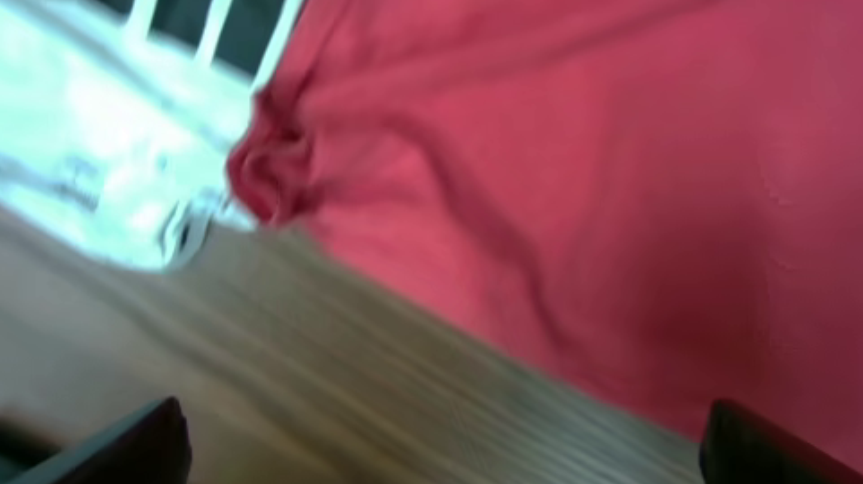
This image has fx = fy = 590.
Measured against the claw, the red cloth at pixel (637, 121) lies right.
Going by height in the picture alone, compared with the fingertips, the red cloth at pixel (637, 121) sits higher.
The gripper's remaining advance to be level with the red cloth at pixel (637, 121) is 7.5 in.
